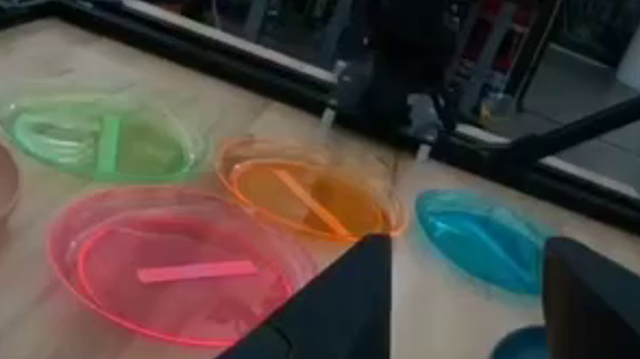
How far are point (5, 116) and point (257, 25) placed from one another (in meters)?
2.541

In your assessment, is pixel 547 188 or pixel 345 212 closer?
pixel 345 212

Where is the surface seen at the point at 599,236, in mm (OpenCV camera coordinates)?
(290, 59, 703)

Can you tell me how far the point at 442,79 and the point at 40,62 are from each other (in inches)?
14.96

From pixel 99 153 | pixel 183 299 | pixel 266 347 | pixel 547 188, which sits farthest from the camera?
pixel 547 188

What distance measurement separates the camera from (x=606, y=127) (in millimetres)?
715

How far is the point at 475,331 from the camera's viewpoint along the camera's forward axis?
47.3 cm

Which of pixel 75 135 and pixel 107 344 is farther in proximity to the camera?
pixel 75 135

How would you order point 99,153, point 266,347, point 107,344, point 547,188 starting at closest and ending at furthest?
point 266,347
point 107,344
point 99,153
point 547,188

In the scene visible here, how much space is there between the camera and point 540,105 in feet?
11.550

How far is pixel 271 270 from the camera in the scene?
45.9 centimetres

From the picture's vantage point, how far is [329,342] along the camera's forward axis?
2.81 inches

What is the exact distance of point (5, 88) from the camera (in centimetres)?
56.7

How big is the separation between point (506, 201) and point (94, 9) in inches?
18.74

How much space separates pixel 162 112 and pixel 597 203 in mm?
466

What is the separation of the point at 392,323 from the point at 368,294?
37.9 cm

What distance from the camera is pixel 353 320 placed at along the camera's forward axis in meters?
0.076

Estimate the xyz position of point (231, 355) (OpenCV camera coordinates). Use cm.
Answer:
(-0.8, 1.7, 6.9)

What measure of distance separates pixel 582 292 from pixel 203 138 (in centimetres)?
54.2

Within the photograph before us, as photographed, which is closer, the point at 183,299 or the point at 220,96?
the point at 183,299

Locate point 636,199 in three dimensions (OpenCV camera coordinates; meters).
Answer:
(0.372, 0.024, 0.789)

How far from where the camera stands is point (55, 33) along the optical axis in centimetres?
71.0

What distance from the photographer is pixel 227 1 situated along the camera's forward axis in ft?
10.036
